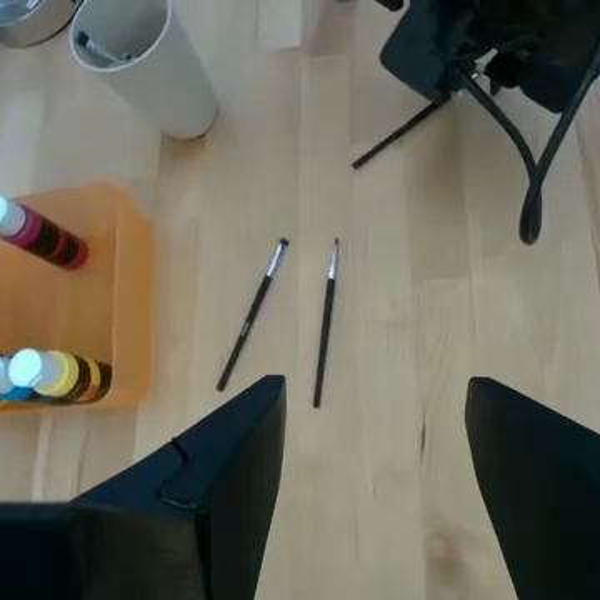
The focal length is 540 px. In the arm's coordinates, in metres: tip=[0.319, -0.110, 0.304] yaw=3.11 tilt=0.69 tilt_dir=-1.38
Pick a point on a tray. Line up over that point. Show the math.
Tray: at (120, 300)
Where the gripper would land: (416, 459)
Offset right in the image: about -0.220 m
Offset up in the image: about 0.118 m
Image right, in the arm's axes = (cos(yaw), sin(yaw)) = (cos(3.11), sin(3.11)) = (-1.000, 0.032)
Image up, in the arm's axes = (-sin(yaw), cos(yaw)) = (-0.032, -1.000)
Move = offset right * image right + offset up * image up = -0.220 * (-1.000, 0.032) + 0.118 * (-0.032, -1.000) = (0.216, -0.125) m
Target = tip + move = (0.319, -0.110) + (0.216, -0.125) = (0.535, -0.235) m
Length of the move = sqrt(0.216^2 + (-0.125)^2) = 0.250 m
Lined up before moving (within 0.02 m)? 0.250 >= 0.02, so no
